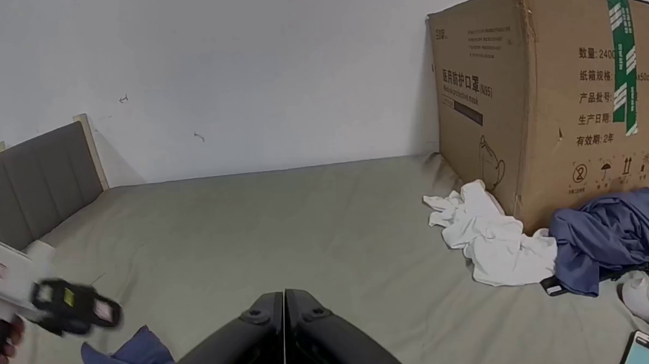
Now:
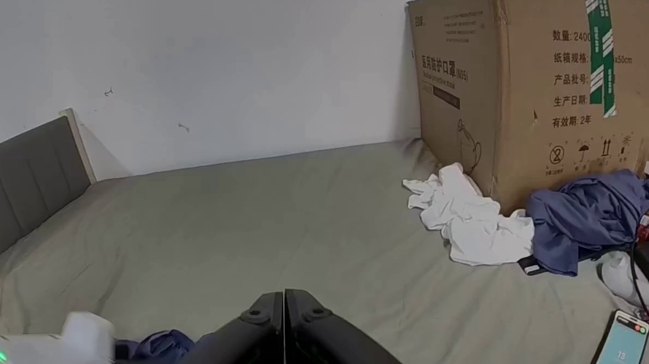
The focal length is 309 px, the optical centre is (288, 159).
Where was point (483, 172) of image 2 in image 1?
[506, 190]
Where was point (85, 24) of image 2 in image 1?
[102, 28]
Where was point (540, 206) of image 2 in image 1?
[563, 227]
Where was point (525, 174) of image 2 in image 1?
[549, 193]
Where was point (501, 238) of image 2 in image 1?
[524, 258]
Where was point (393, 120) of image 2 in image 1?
[411, 134]
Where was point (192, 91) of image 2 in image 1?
[209, 100]
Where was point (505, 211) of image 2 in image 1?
[528, 231]
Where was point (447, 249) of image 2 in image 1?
[470, 269]
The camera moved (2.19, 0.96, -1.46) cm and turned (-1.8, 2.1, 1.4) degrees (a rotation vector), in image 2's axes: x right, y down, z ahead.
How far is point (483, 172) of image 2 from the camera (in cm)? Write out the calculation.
In image 1: (506, 190)
Lens distortion: too large to triangulate
Depth by eye ≈ 57.6 cm
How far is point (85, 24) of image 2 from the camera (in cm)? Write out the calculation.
In image 1: (102, 28)
Lens distortion: too large to triangulate
Depth by eye ≈ 109.7 cm
